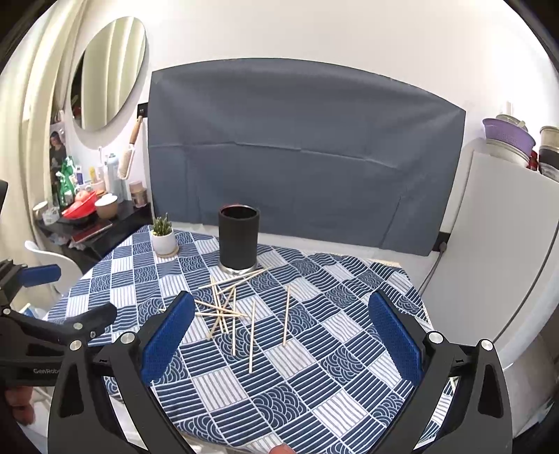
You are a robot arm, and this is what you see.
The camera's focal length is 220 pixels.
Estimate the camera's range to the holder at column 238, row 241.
53.2 cm.
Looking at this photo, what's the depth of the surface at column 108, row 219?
60.7 cm.
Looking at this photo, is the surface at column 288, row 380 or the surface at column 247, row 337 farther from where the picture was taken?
The surface at column 247, row 337.
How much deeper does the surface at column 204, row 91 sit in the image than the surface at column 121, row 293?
14.5 cm.
